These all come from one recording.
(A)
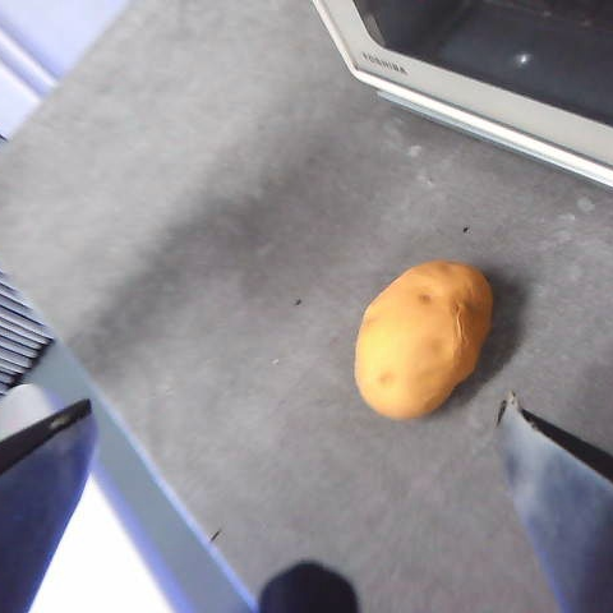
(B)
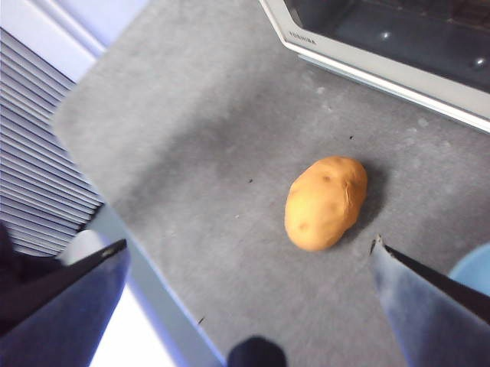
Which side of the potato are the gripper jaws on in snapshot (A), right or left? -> left
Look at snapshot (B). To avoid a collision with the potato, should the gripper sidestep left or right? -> left
